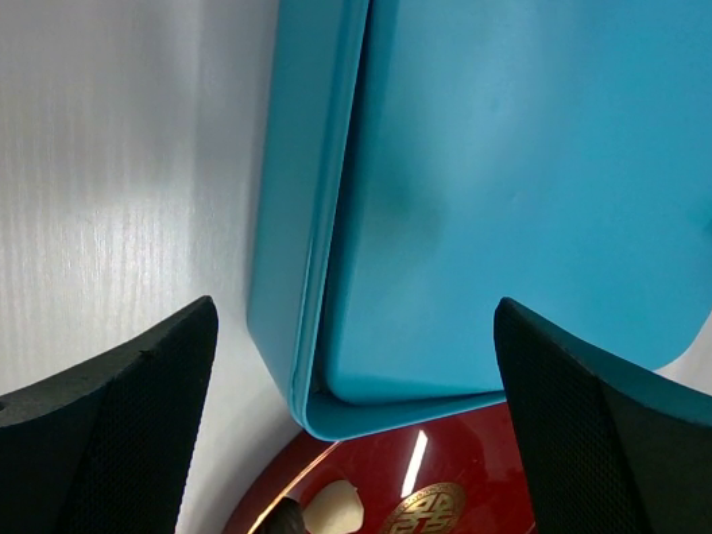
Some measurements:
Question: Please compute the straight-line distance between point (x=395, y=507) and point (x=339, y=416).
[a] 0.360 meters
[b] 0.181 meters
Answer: [b] 0.181 meters

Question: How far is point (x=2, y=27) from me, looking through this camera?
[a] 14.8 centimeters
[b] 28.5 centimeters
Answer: [a] 14.8 centimeters

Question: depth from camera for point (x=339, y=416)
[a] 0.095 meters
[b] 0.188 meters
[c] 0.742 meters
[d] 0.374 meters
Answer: [b] 0.188 meters

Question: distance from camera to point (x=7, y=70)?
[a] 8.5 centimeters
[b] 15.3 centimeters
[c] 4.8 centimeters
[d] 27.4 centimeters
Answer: [b] 15.3 centimeters

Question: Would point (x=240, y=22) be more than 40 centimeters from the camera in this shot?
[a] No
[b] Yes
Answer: [a] No

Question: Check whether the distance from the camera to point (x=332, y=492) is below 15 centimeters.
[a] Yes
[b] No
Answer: [b] No

